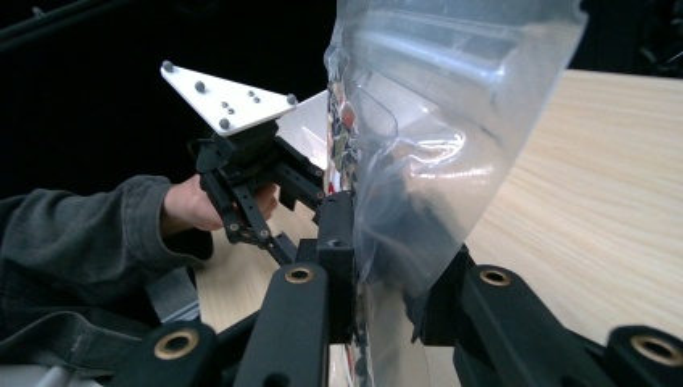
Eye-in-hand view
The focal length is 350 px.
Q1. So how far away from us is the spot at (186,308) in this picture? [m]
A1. Approximately 0.384 metres.

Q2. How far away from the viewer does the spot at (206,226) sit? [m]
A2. Roughly 0.323 metres from the viewpoint.

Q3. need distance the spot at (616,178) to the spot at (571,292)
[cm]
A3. I'd say 13.9 centimetres.

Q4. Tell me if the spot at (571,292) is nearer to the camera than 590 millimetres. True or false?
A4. true

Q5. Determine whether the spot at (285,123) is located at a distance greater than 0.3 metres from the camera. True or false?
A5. true

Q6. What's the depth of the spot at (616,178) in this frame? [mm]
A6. Roughly 310 millimetres from the viewpoint.

